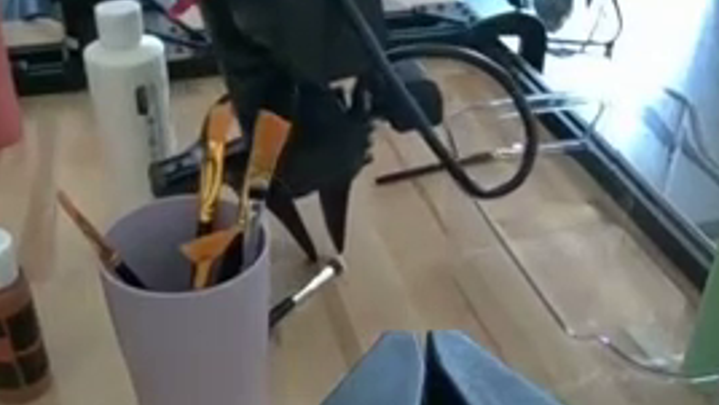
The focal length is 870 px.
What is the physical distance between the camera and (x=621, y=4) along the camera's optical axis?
3.213 m

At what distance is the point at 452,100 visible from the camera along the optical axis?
31.30 inches

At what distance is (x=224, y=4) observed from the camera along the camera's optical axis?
17.03 inches

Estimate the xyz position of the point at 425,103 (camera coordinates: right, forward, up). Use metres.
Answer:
(0.041, 0.539, 0.061)

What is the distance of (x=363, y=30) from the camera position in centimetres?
42.9

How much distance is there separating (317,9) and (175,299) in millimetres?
154

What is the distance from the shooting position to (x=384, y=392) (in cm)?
8.4

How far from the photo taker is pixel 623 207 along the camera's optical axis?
0.648 metres

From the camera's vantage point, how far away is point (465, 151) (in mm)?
715

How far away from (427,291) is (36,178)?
32.3 centimetres

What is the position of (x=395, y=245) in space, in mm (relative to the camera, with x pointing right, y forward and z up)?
(25, 606, -30)

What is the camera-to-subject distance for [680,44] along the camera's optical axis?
2931mm

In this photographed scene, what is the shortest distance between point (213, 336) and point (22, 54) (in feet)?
1.746

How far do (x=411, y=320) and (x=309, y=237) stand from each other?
0.085 metres

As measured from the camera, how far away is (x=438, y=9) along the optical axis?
923 mm

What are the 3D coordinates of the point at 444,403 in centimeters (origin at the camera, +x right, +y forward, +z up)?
(0.9, 8.9, -2.1)

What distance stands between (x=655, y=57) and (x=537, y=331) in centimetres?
252.9

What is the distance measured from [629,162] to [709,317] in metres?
0.228
